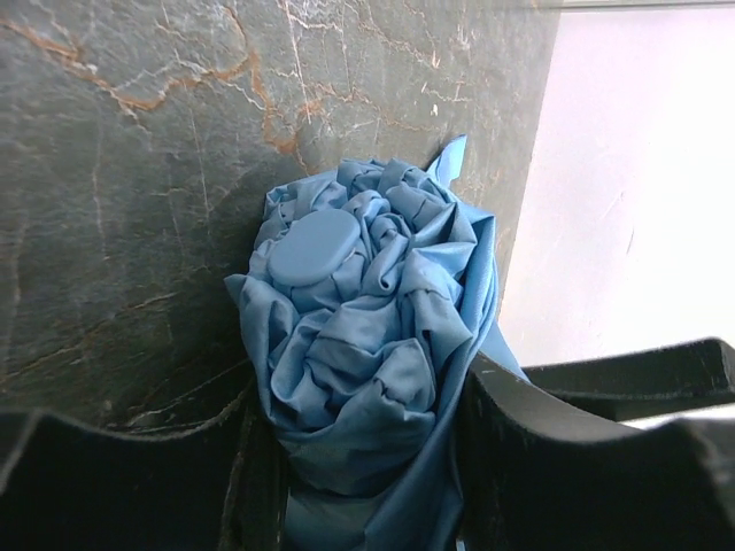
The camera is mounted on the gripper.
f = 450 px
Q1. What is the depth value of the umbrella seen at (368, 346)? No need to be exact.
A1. 9 cm

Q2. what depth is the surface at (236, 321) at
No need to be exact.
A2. 12 cm

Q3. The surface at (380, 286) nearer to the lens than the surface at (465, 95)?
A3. yes

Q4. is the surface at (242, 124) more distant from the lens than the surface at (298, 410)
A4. yes

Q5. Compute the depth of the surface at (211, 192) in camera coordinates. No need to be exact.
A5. 11 cm

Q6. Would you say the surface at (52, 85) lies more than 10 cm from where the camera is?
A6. no

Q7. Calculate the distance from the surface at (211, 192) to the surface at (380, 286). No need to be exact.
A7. 5 cm

